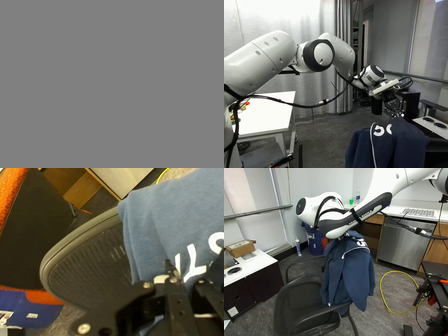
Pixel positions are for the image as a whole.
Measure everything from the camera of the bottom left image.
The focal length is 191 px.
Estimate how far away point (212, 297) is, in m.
0.100
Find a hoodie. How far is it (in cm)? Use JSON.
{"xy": [188, 210], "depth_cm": 15.3}
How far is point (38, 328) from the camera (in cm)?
163.9
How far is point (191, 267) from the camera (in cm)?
13.4
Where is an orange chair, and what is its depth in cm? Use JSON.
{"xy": [1, 226], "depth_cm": 57.3}
